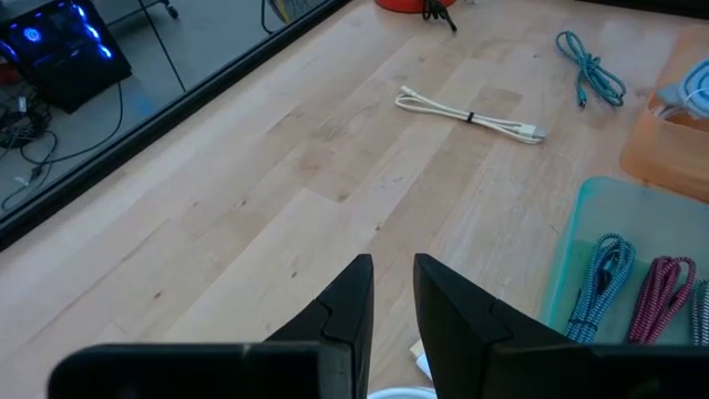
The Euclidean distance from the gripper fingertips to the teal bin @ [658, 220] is 32.7 centimeters.
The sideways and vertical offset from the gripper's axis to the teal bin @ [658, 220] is 25.5 centimeters right and 6.5 centimeters down.
